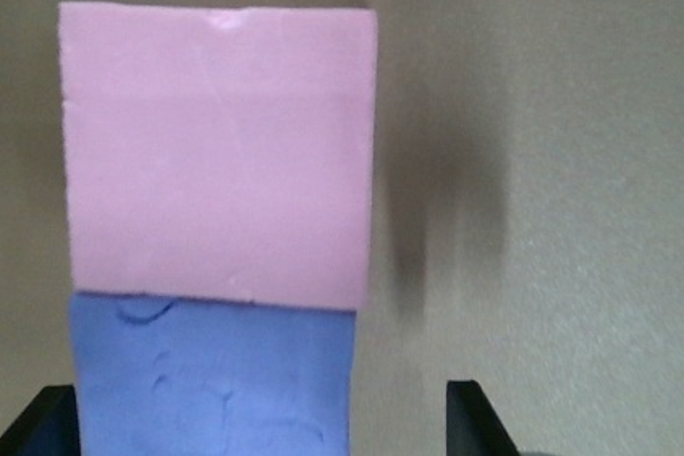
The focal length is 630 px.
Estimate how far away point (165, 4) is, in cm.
18.3
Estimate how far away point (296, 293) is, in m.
0.13
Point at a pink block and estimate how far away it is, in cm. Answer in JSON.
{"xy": [220, 123], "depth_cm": 12.4}
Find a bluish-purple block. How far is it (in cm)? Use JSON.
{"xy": [212, 403], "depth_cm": 13.3}
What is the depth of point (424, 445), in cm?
19.3
